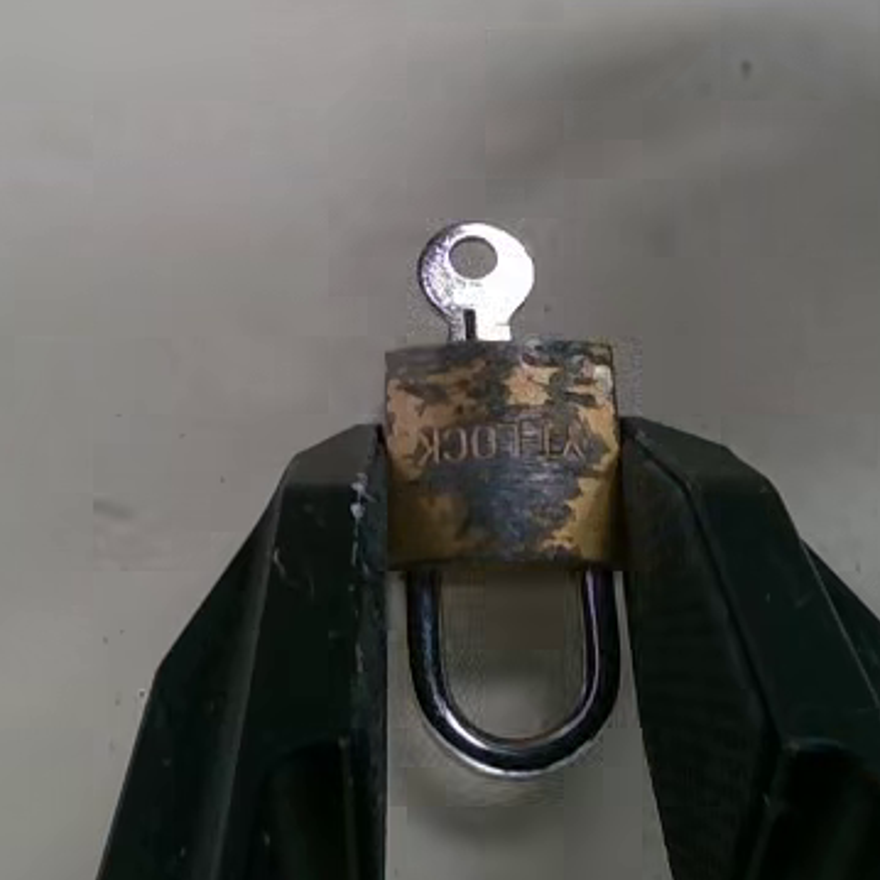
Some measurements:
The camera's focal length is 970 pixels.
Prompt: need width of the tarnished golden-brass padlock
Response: The span of the tarnished golden-brass padlock from edge to edge is 2.2 centimetres.

